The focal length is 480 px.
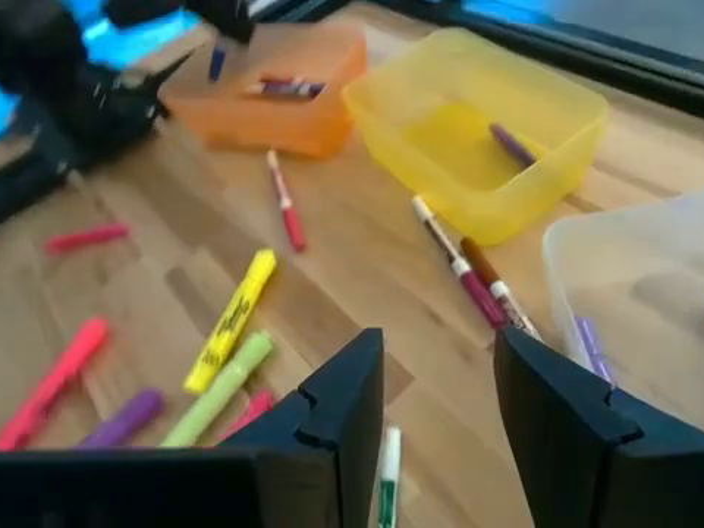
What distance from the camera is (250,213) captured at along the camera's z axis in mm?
442

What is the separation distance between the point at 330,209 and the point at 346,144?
3.33 inches

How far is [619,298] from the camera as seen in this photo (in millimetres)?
293

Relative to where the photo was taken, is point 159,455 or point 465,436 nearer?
point 159,455

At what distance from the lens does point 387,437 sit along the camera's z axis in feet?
0.917

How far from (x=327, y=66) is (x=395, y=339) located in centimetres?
32.9

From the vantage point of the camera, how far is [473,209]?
0.308 metres

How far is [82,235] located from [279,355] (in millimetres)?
261

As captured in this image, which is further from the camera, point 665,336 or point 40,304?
point 40,304

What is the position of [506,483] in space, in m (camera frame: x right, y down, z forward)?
(0.085, 0.120, 0.251)

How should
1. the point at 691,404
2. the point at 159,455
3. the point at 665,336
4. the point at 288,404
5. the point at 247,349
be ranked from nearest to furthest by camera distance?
the point at 159,455, the point at 288,404, the point at 691,404, the point at 665,336, the point at 247,349

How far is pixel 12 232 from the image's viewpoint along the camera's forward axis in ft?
1.722

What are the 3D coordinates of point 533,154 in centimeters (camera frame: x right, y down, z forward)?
(15.0, -9.1, 38.0)

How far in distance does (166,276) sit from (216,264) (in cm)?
4.6

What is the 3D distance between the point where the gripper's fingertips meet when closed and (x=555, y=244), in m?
0.186

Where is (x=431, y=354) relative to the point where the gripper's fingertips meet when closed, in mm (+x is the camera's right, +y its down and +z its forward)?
(32, 41, 202)

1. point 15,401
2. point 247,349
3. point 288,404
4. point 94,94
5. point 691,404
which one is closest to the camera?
point 288,404

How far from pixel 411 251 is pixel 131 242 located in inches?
10.60

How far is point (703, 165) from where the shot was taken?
0.334 metres

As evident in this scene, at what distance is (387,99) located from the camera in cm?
42.4

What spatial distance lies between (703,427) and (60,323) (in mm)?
473

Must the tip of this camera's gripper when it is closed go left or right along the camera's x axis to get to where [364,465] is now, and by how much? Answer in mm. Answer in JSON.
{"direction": "left", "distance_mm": 19}

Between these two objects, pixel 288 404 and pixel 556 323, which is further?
pixel 556 323

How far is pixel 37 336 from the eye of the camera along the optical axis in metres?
0.422

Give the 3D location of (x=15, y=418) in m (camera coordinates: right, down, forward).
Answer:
(-0.235, 0.108, 0.356)

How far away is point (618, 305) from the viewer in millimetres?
290

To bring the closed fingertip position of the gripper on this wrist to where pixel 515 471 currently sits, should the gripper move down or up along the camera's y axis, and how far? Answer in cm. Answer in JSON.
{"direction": "down", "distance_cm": 9.6}
